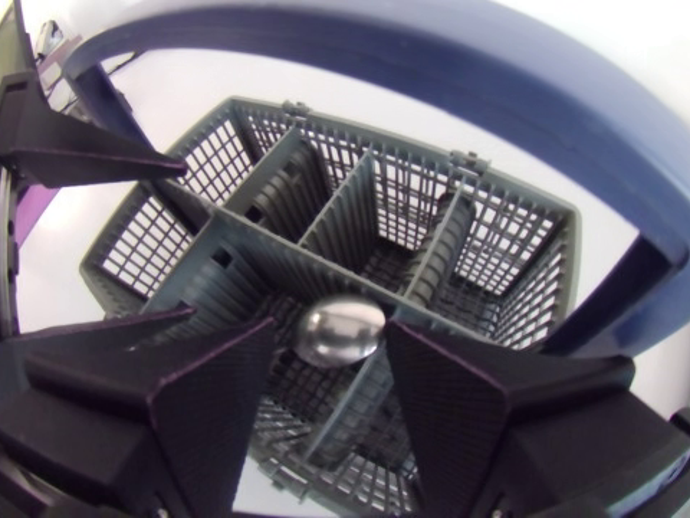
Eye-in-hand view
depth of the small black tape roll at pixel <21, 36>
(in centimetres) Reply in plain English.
This image doesn't seem to have a small black tape roll in it.
I'd like the distance from the camera to the basket at pixel <465, 229>. (in centimetres) Reply in plain English.
It's roughly 15.2cm from the lens.
